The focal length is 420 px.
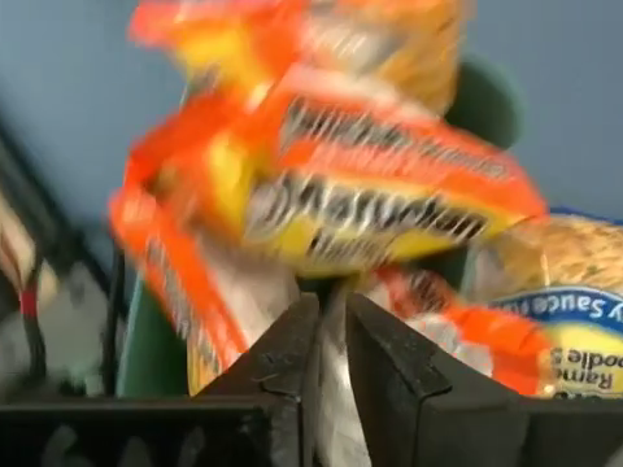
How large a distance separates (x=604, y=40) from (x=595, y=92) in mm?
31

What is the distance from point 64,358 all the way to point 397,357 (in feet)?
0.747

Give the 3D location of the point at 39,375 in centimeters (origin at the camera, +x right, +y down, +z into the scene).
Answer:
(-15.5, 8.1, 23.0)

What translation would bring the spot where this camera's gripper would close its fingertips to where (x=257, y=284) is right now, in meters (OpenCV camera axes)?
(-0.024, -0.002, 0.036)

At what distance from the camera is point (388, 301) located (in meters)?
0.191

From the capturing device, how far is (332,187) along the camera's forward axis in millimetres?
132

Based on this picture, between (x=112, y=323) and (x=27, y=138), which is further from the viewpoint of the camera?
(x=27, y=138)

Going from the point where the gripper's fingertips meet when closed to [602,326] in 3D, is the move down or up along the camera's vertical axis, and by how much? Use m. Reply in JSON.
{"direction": "down", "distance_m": 0.025}

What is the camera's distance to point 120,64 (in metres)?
0.266

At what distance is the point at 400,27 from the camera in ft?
0.472

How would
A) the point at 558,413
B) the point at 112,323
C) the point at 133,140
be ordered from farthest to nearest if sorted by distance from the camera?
the point at 133,140, the point at 112,323, the point at 558,413

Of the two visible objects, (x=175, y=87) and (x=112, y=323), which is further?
(x=175, y=87)

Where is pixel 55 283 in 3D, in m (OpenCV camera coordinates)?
(-0.152, 0.030, 0.240)

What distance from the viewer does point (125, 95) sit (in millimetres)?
265

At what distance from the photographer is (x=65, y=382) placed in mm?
229

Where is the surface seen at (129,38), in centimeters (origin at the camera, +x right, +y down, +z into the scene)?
(-11.8, -12.6, 26.7)

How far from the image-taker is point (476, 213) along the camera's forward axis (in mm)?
147

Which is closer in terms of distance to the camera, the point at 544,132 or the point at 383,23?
the point at 383,23

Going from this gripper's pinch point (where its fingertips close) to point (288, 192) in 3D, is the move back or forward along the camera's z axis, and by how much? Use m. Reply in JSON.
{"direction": "forward", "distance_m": 0.024}

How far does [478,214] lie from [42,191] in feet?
0.833

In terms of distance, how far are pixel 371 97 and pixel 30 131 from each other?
242mm

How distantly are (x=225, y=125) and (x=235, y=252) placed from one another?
43 millimetres

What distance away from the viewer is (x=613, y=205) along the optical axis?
246mm

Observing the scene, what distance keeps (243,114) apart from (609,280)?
19.5 cm

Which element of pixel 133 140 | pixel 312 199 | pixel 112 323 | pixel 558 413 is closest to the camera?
pixel 558 413

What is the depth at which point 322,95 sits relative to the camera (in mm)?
137

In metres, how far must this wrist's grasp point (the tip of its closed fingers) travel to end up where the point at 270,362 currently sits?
0.044
